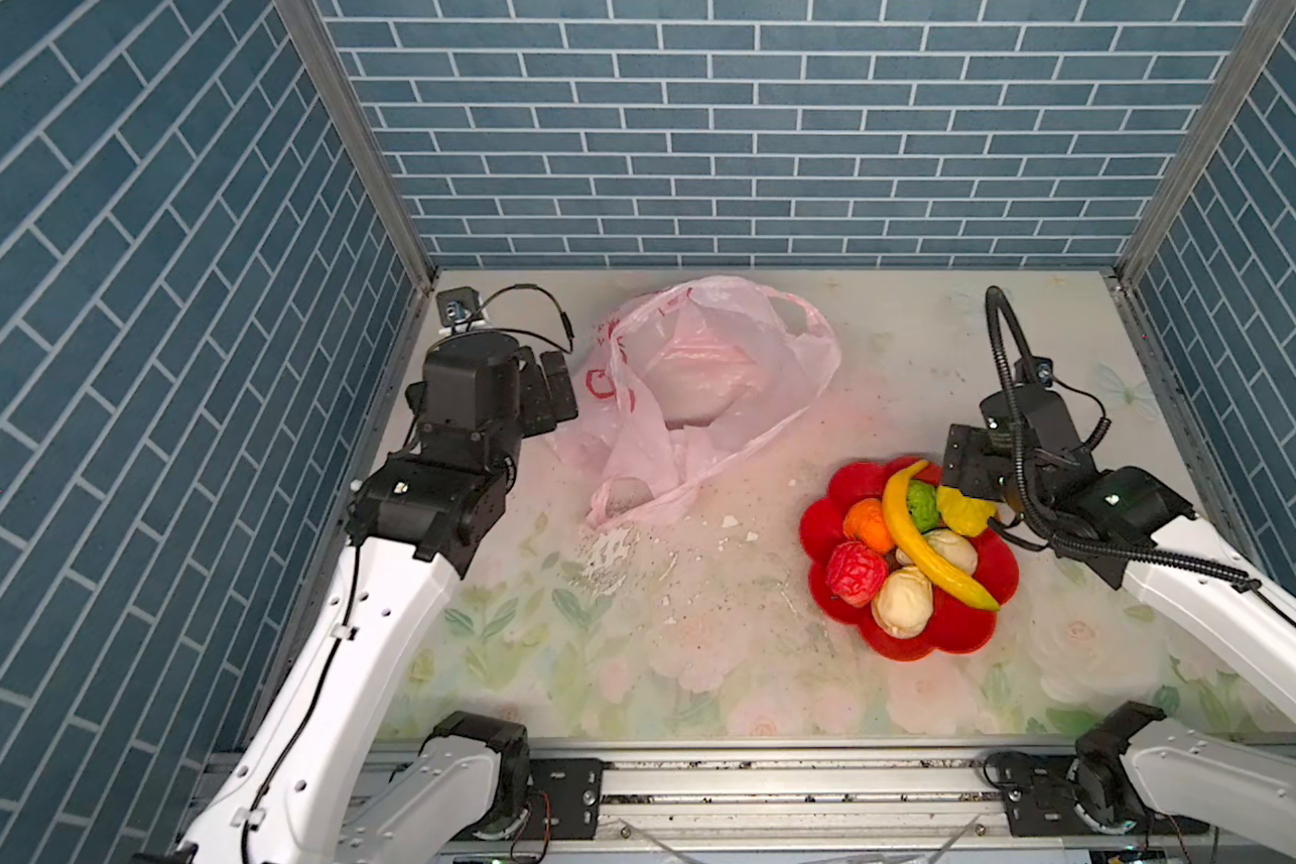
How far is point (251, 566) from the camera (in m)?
0.838
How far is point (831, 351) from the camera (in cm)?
91.4
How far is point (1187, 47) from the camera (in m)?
0.976
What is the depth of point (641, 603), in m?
0.888
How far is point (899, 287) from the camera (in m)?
1.225
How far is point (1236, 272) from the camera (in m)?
1.010
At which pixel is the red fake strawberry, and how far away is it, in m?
(855, 570), 0.833 m
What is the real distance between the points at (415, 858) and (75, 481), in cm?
41.8
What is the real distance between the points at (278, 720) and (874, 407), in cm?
80.4
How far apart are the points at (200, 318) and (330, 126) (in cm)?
36.3
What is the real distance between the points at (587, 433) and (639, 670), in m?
0.281
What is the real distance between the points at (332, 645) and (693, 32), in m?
0.787
